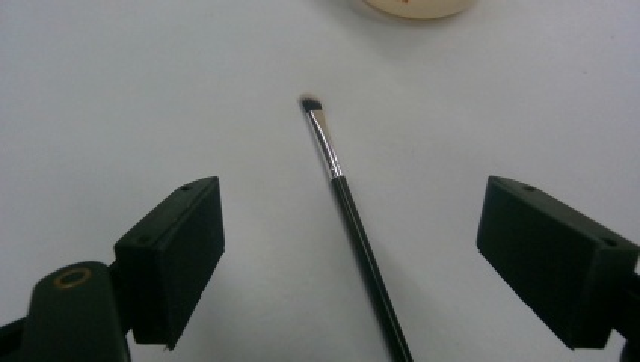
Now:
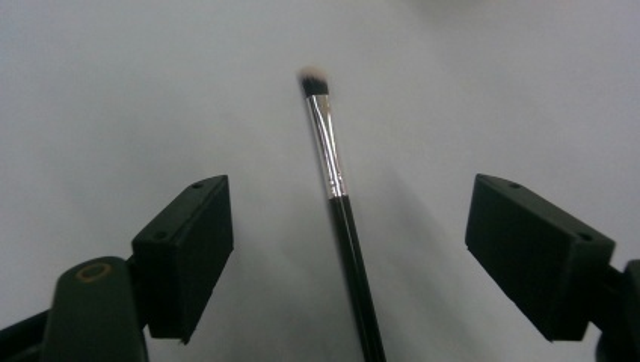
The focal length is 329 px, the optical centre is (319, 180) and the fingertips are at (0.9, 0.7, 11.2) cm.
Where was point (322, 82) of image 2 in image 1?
[317, 101]
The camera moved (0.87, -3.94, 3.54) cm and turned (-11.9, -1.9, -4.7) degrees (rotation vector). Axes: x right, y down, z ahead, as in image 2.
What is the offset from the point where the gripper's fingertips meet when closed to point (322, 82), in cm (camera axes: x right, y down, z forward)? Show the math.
Match in image 1: (317, 101)
Lens distortion: small
Corrected for the turn = (317, 101) rotated by (11.9, 1.9, 4.7) degrees = (338, 24)
Shift in y = 24 − 82 = -58 px
Pixels from centre = 24 − 180 = -156 px
Depth = (focal length × move down − pixels from centre × move ahead) ÷ shift = (329 × (-3.94) − (-156) × 3.54) ÷ (-58) = (-1296.26 − (-552.24)) ÷ (-58) = -744.02 ÷ (-58) = 12.8 cm
Right of the camera = (x − centre x) × depth ÷ focal length = (322 − 319) × 12.8 ÷ 329 = 0.1 cm
Down from the camera = (y − centre y) × depth ÷ focal length = (82 − 180) × 12.8 ÷ 329 = -3.8 cm
From the fingertips = (right, down, depth) − fingertips = (0.1, -3.8, 12.8) − (0.9, 0.7, 11.2) = (-0.8, -4.5, 1.6) cm
Is that point where the fingertips would close? no
